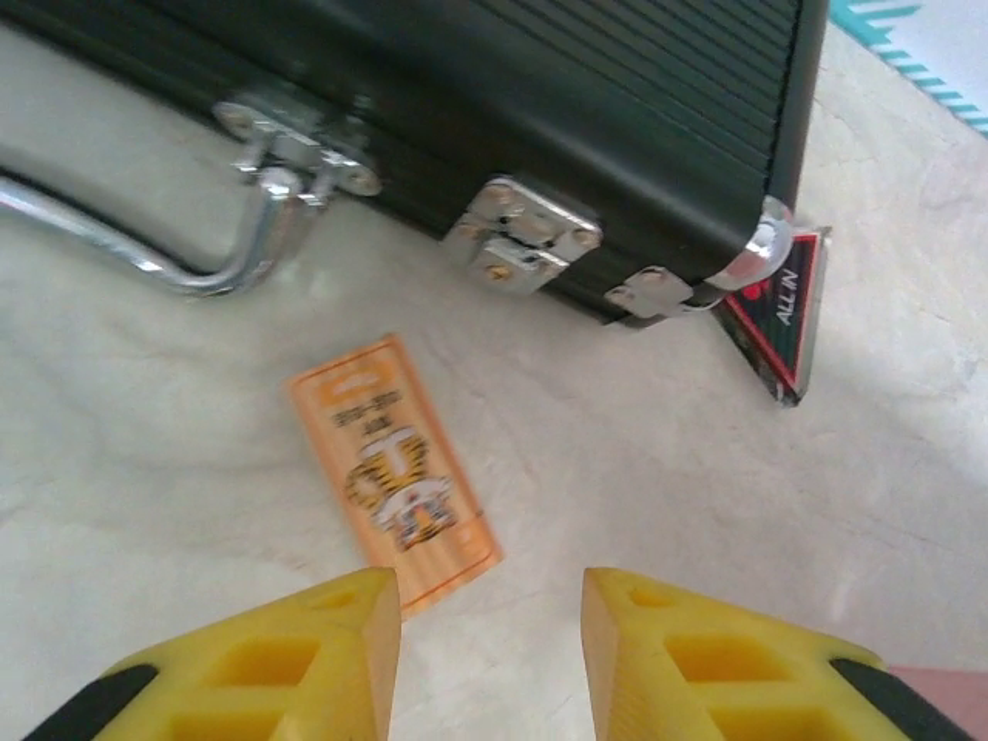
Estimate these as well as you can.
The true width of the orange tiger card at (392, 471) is 3 cm.
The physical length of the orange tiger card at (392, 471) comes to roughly 6 cm.
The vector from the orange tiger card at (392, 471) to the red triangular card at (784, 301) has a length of 15 cm.
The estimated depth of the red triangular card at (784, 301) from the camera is 20 cm.
